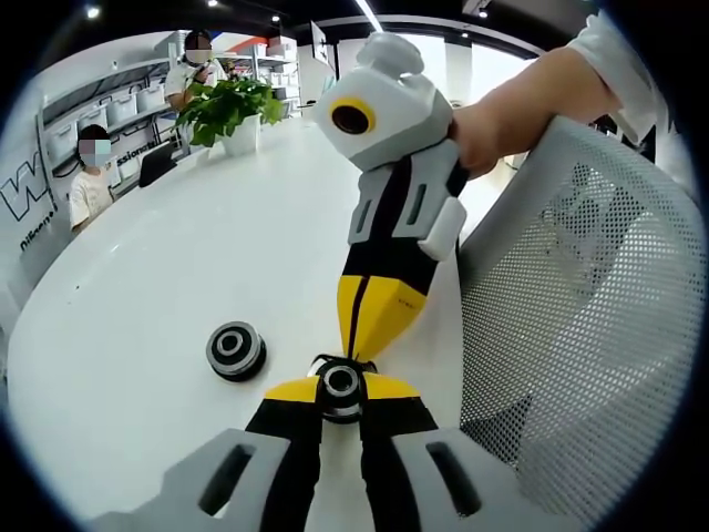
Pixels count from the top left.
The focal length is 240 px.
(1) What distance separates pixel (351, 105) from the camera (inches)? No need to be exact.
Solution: Roughly 4 in.
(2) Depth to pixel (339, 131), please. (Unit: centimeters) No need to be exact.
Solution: The depth is 12 cm.
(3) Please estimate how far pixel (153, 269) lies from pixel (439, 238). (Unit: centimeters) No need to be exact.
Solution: My estimate is 33 cm.
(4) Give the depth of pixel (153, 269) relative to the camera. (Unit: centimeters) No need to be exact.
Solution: 23 cm.
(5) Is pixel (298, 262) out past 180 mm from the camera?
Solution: Yes.
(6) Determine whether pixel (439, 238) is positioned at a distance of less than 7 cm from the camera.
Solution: No.
